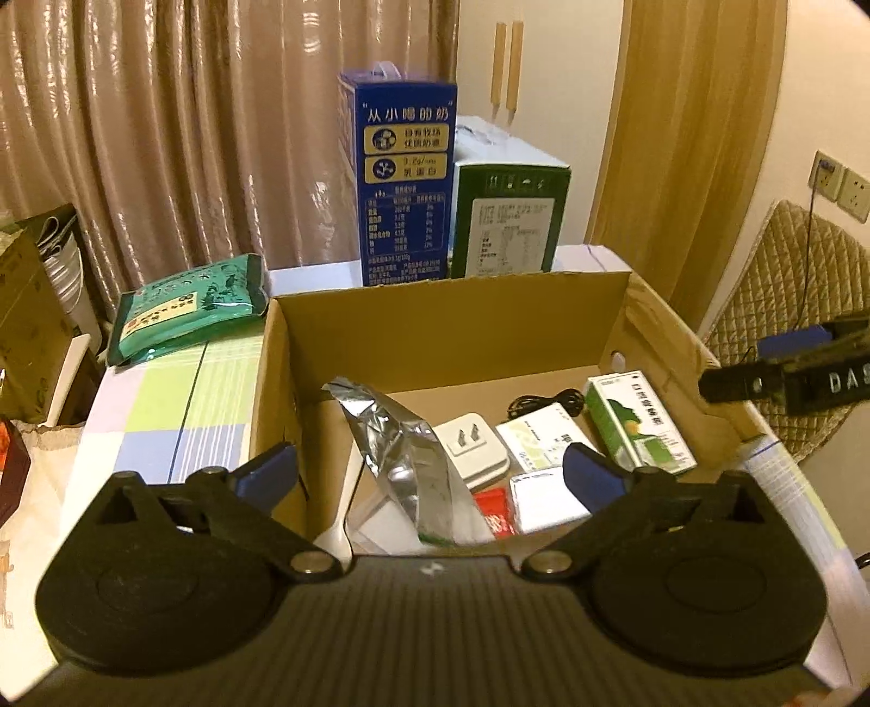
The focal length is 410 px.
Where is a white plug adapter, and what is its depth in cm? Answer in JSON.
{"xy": [471, 446], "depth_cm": 32.0}
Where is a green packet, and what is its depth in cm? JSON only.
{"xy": [188, 308], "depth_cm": 40.8}
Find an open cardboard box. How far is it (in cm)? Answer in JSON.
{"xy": [452, 321], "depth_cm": 35.0}
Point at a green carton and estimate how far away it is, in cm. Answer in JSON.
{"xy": [509, 218], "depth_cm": 39.3}
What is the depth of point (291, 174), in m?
1.18
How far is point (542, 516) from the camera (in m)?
0.27
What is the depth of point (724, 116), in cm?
54.0
